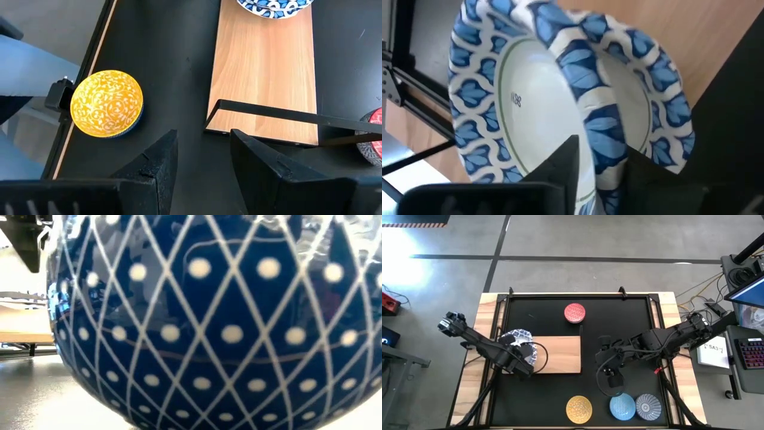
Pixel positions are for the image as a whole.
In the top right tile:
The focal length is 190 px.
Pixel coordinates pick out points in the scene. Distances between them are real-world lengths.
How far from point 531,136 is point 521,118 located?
0.019 metres

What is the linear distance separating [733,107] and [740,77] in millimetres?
31

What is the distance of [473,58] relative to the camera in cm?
15.9

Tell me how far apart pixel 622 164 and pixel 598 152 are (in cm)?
1.0

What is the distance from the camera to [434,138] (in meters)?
0.418

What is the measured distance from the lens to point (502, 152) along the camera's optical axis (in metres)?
0.192

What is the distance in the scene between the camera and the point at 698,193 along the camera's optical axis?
35 millimetres

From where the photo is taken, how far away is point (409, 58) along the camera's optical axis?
0.390 meters

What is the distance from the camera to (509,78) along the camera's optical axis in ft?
0.581

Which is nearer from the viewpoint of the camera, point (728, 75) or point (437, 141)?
point (728, 75)

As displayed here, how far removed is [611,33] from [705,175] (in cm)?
20.1

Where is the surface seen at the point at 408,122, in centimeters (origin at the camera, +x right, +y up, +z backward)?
(-37.6, -2.9, -43.3)

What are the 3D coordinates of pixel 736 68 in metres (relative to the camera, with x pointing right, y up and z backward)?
(0.161, 0.040, -0.190)

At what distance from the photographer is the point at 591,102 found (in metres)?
0.077

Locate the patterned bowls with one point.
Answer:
(561, 95)

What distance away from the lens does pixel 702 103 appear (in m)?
0.206

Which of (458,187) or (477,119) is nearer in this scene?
(458,187)

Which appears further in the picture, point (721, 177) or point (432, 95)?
point (432, 95)
